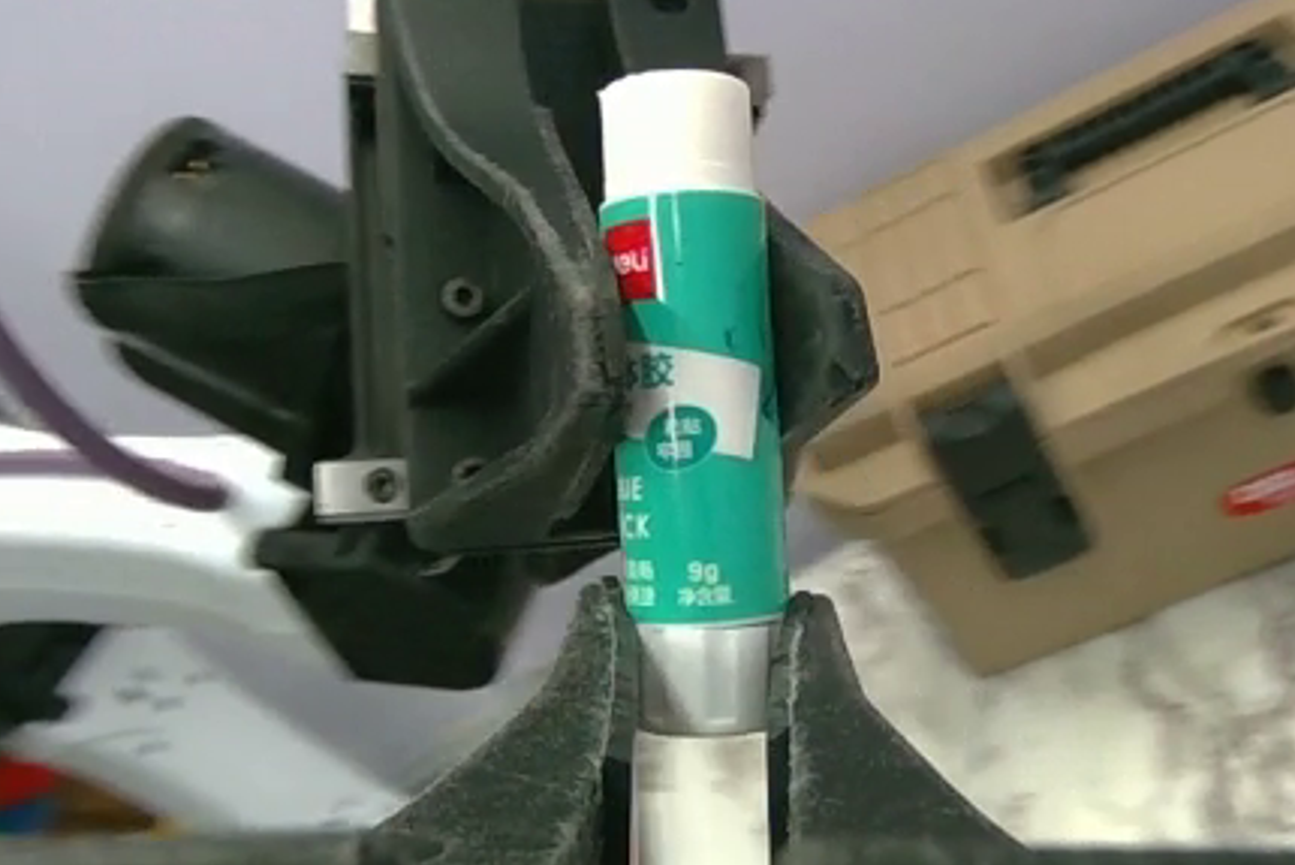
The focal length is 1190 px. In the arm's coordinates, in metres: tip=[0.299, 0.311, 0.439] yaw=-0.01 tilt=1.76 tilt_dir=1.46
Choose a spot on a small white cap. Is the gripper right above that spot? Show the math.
Small white cap: at (673, 122)
Spot straight below the gripper: (733, 618)
Offset right in the picture ≈ 0.021 m (measured in the arm's xy plane; from this camera angle, the point appears left of the landing spot)
Offset up in the picture ≈ 0.018 m
Picture right, in the arm's axes = (cos(yaw), sin(yaw)) = (cos(-0.01), sin(-0.01)) = (1.000, -0.010)
Picture up, in the arm's axes = (-sin(yaw), cos(yaw)) = (0.010, 1.000)
Move = offset right × picture right + offset up × picture up = 0.021 × (1.000, -0.010) + 0.018 × (0.010, 1.000) = (0.021, 0.018) m
Goal = tip + move = (0.299, 0.311) + (0.021, 0.018) = (0.320, 0.329) m
Distance to move = √(0.021² + 0.018²) = 0.028 m
Lined up (within 0.02 m)? 0.028 ≥ 0.02, so no
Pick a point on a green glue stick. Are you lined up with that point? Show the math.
Green glue stick: at (700, 462)
Spot straight below the gripper: (733, 618)
Offset right in the picture ≈ 0.010 m (measured in the arm's xy plane; from this camera angle, the point appears left of the landing spot)
Offset up in the picture ≈ -0.004 m
Picture right, in the arm's axes = (cos(yaw), sin(yaw)) = (cos(-0.01), sin(-0.01)) = (1.000, -0.010)
Picture up, in the arm's axes = (-sin(yaw), cos(yaw)) = (0.010, 1.000)
Move = offset right × picture right + offset up × picture up = 0.010 × (1.000, -0.010) + (-0.004) × (0.010, 1.000) = (0.010, -0.004) m
Goal = tip + move = (0.299, 0.311) + (0.010, -0.004) = (0.309, 0.307) m
Distance to move = √(0.010² + (-0.004)²) = 0.011 m
Lined up (within 0.02 m)? 0.011 < 0.02, so yes
